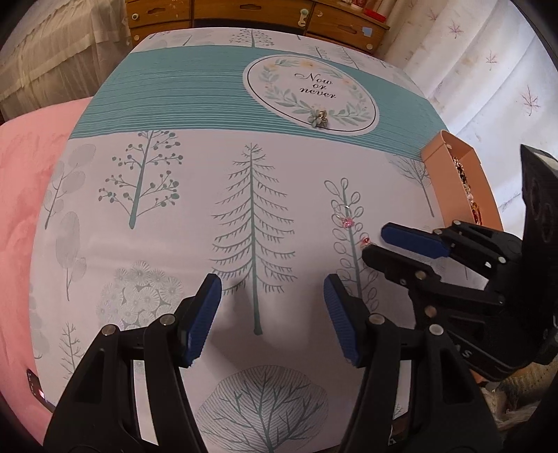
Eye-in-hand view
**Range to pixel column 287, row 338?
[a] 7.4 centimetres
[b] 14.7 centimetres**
b

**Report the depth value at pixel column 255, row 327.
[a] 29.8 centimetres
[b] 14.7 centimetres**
b

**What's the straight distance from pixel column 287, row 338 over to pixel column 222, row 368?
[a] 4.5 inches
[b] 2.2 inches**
b

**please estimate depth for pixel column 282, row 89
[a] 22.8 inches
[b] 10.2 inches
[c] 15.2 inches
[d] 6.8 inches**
b

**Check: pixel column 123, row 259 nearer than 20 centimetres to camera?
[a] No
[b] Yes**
b

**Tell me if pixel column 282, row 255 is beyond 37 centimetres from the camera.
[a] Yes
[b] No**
b

